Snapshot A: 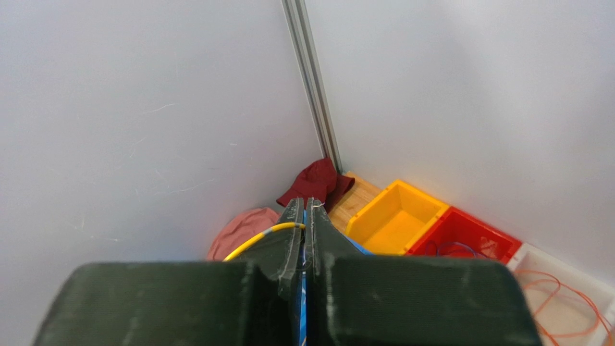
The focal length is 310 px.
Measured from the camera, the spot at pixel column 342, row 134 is 28.7 in away.
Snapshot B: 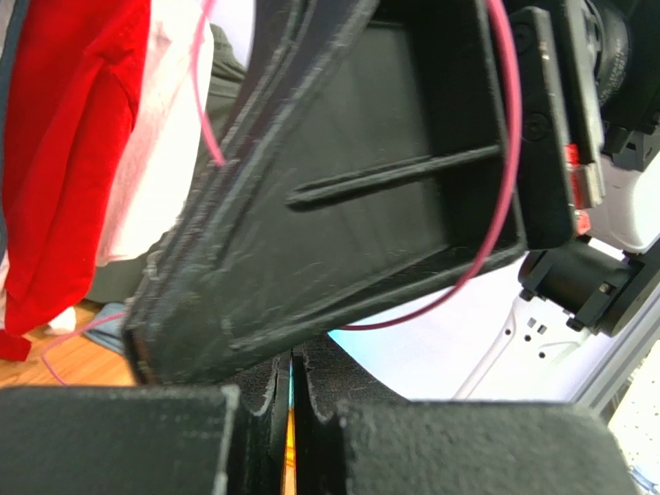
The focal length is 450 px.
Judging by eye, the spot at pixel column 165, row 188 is 16.5 in from the camera.
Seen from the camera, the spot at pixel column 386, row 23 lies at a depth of 3.6 in.
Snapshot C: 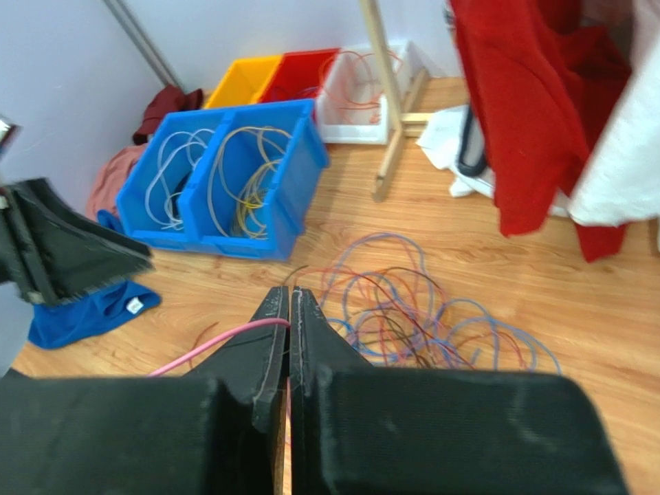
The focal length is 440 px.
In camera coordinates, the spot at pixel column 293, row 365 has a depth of 3.3 in.
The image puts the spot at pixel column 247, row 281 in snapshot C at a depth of 26.2 in.
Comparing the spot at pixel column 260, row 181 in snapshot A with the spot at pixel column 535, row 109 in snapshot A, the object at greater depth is the spot at pixel column 260, row 181 in snapshot A.
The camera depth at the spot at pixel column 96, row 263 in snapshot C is 13.7 in.
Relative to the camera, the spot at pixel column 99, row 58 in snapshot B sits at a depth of 11.8 in.
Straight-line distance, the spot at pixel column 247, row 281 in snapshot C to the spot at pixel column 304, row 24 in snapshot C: 18.3 in.
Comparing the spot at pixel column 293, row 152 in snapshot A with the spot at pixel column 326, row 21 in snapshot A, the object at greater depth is the spot at pixel column 293, row 152 in snapshot A.
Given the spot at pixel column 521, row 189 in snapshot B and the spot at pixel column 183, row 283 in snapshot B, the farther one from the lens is the spot at pixel column 521, row 189 in snapshot B.
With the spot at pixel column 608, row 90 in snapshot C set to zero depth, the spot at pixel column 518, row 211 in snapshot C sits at -5.3 in.
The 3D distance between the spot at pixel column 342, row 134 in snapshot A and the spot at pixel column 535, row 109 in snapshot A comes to 16.2 in.
